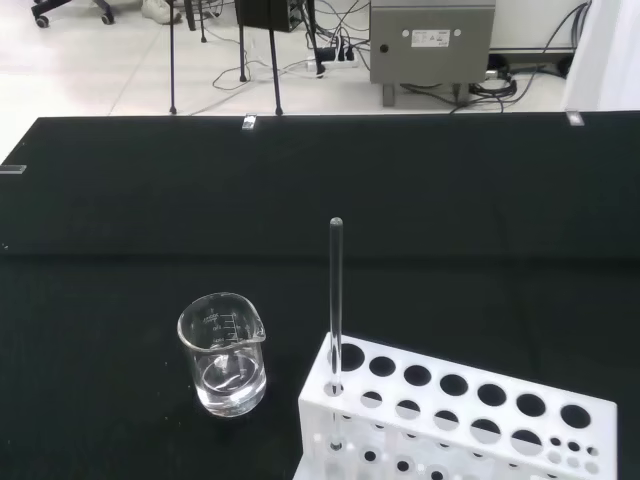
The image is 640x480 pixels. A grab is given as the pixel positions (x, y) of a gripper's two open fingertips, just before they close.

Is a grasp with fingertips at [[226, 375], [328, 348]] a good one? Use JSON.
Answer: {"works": false, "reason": "finger_hits_object"}

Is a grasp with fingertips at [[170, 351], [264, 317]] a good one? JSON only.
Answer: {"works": true}

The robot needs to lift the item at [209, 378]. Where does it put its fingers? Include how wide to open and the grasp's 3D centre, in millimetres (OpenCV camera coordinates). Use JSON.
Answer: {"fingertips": [[171, 356], [273, 330]], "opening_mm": 90, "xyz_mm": [-87, 90, 538]}

